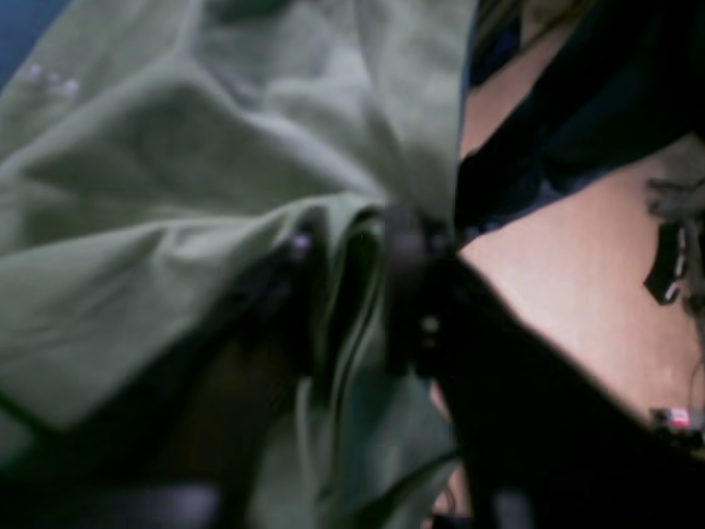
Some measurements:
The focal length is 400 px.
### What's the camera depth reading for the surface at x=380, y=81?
Roughly 22.4 centimetres.

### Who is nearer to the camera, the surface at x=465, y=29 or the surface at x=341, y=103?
The surface at x=341, y=103, I think.

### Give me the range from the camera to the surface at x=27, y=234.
Roughly 13.5 centimetres from the viewpoint.

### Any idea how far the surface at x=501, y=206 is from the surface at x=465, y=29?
I'd say 77.7 centimetres.

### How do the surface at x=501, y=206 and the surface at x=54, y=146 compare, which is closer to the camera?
The surface at x=54, y=146 is closer.

